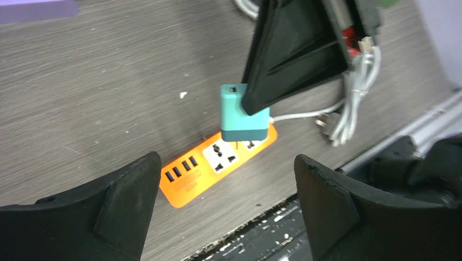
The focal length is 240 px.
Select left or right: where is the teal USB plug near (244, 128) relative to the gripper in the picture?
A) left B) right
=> B) right
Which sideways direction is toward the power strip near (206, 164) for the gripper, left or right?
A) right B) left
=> B) left
